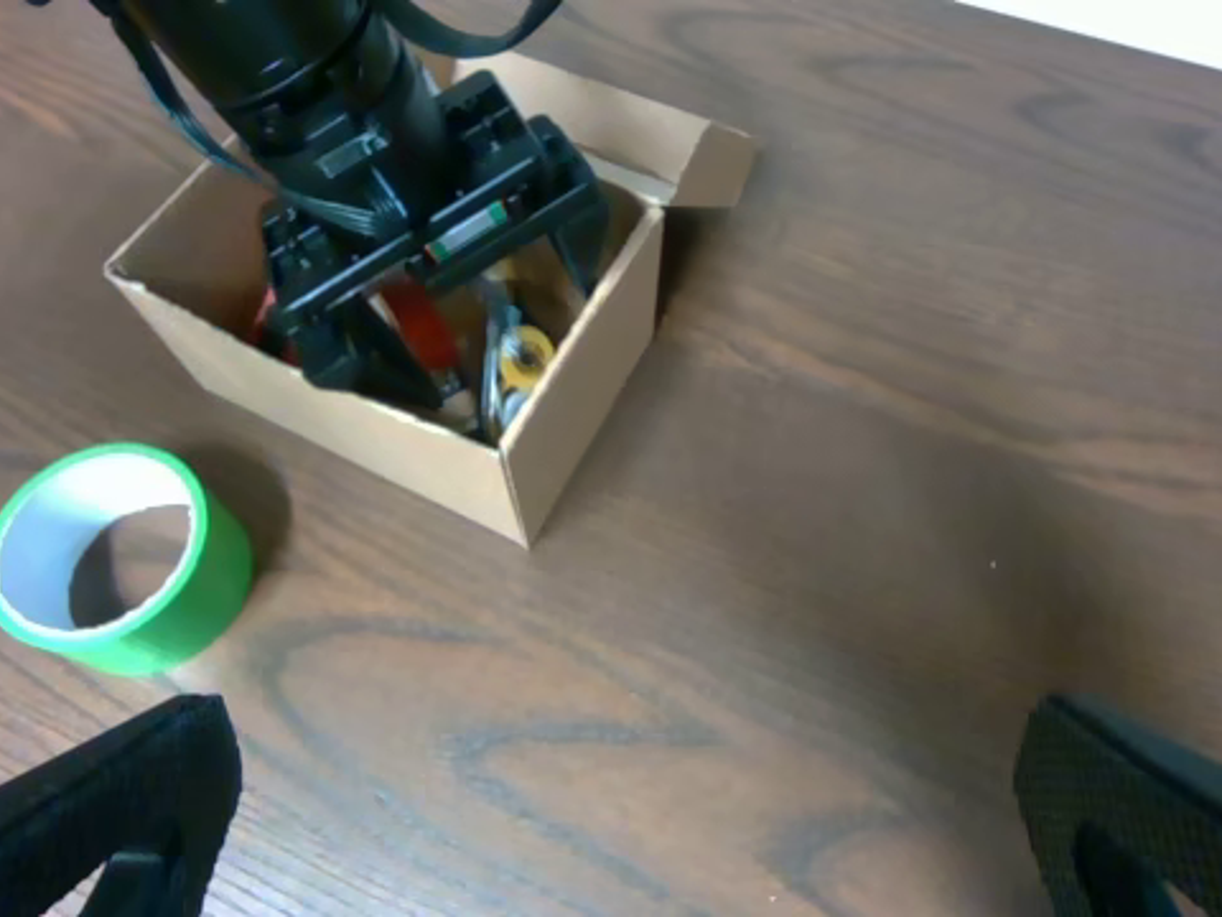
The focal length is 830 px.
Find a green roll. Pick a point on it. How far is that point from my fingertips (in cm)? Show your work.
Where the fingertips would meet: at (619, 758), depth ≈ 9.5 cm
Green roll: at (123, 480), depth ≈ 36.9 cm
Ahead = object depth − fingertip depth = 36.9 − 9.5 = 27.4 cm
Right of the fingertips ≈ -22.3 cm
Down from the fingertips ≈ -2.4 cm
Straight-line distance = √(ahead² + right² + down²) = √(27.4² + (-22.3)² + (-2.4)²) = 35.4 cm
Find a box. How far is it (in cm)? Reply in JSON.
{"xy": [670, 161], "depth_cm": 37.3}
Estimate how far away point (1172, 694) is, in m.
0.360
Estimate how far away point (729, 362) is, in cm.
43.5
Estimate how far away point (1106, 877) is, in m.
0.080
